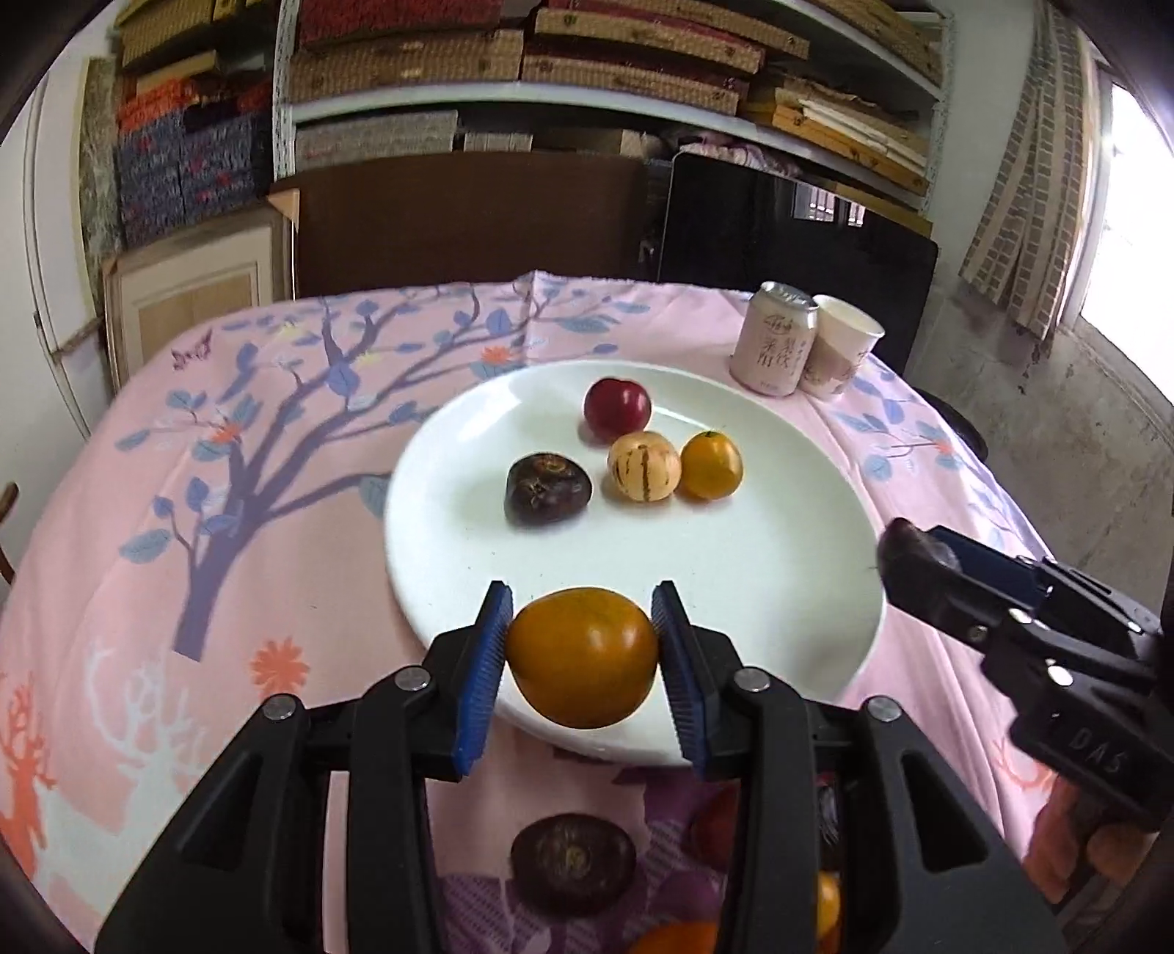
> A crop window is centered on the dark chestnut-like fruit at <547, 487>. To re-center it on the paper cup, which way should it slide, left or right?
right
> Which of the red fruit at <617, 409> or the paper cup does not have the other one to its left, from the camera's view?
the red fruit
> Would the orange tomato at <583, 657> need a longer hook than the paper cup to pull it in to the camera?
no
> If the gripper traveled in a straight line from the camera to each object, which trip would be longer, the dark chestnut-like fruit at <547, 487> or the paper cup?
the paper cup
